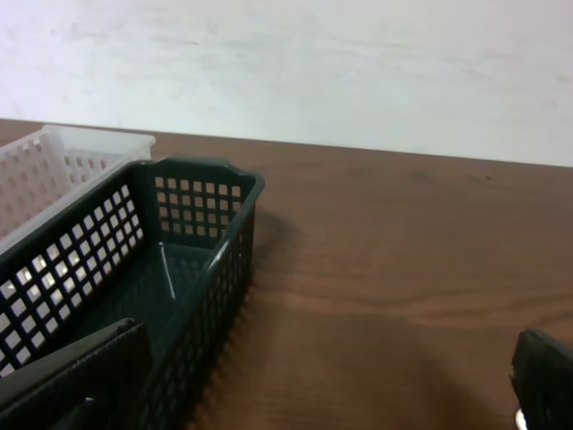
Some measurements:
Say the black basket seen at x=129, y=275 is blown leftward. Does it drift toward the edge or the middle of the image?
the edge

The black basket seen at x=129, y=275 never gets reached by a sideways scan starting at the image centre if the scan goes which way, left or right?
right

